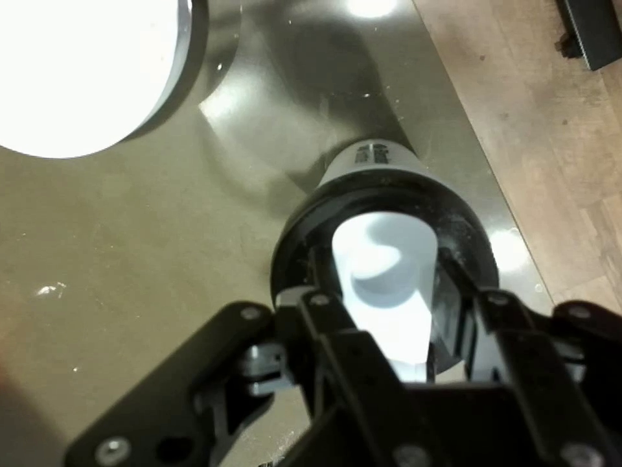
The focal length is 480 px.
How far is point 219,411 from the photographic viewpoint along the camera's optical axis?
0.104 m

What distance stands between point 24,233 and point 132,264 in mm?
90

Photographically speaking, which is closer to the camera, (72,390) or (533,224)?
(72,390)

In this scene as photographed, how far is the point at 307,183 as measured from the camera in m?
0.337

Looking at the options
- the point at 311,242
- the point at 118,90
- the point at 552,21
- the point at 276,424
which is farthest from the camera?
the point at 552,21

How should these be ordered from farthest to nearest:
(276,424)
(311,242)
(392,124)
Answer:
(276,424) → (392,124) → (311,242)

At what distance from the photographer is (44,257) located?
38.2cm

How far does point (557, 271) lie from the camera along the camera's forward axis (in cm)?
138.5

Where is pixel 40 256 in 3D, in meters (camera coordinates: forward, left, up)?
(0.382, 0.221, -0.019)

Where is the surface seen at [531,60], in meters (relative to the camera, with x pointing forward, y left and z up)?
(1.185, -0.541, 0.425)

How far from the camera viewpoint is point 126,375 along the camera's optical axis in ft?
1.379

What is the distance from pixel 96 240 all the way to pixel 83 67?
6.20 inches

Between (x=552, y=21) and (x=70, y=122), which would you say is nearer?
(x=70, y=122)

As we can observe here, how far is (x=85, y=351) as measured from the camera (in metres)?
0.415

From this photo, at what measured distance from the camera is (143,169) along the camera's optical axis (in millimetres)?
345

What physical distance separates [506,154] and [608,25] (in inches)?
13.79

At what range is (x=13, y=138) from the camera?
27.1cm

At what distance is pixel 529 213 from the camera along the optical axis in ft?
4.351

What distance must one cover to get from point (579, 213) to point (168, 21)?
1.345m

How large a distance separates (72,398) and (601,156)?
1.324 metres

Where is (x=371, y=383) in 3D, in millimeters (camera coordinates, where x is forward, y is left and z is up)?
(88, -11, -28)

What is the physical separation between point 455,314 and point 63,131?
0.237m

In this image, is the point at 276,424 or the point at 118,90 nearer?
the point at 118,90
